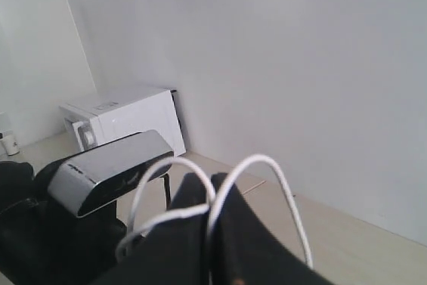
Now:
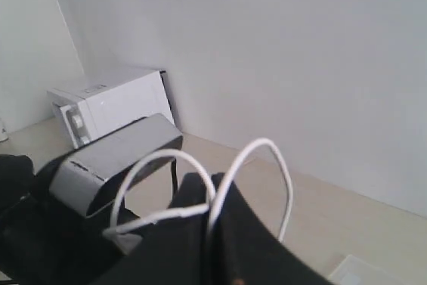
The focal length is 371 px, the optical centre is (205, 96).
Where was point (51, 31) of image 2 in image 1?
[66, 48]
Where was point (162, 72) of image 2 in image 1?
[173, 91]
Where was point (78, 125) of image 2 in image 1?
[90, 142]
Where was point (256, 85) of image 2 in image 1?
[266, 107]
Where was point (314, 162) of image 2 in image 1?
[323, 188]
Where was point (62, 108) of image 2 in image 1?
[74, 124]
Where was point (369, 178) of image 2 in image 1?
[378, 206]
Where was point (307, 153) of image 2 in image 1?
[316, 178]
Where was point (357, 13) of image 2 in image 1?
[368, 42]
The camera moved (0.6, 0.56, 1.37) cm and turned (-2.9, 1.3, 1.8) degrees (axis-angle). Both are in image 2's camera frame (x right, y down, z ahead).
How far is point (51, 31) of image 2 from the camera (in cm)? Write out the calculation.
In image 1: (66, 48)
Lens distortion: small
With the camera's turn undone = (66, 48) rotated by (2.9, -1.3, -1.8) degrees = (53, 33)
Disparity in x = 53 - 51 = 2 px, too small to triangulate
Estimated depth ≈ 199.1 cm
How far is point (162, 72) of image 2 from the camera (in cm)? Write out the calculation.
In image 1: (173, 91)
Lens distortion: small
With the camera's turn undone = (173, 91) rotated by (2.9, -1.3, -1.8) degrees = (164, 73)
Disparity in x = 164 - 162 = 2 px, too small to triangulate
Estimated depth ≈ 130.0 cm
